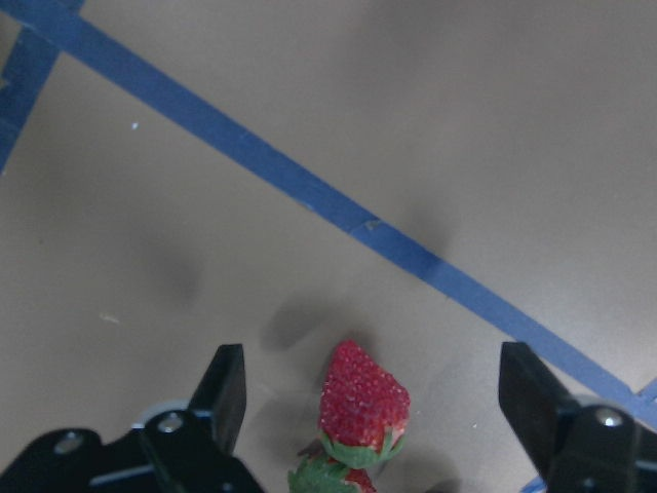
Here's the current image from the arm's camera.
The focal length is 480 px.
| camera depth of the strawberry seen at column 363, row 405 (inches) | 6 |
